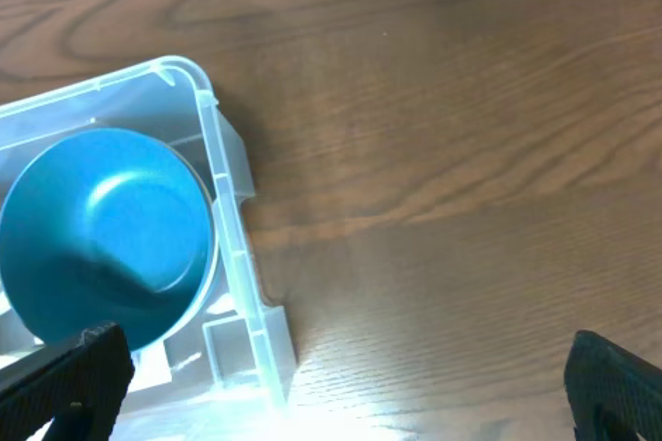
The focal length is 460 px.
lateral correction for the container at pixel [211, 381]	11.9 centimetres left
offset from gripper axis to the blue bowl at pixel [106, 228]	20.6 centimetres left / 11.8 centimetres down
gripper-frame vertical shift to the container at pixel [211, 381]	25.2 centimetres down
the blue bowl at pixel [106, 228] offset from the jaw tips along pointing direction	27.5 centimetres
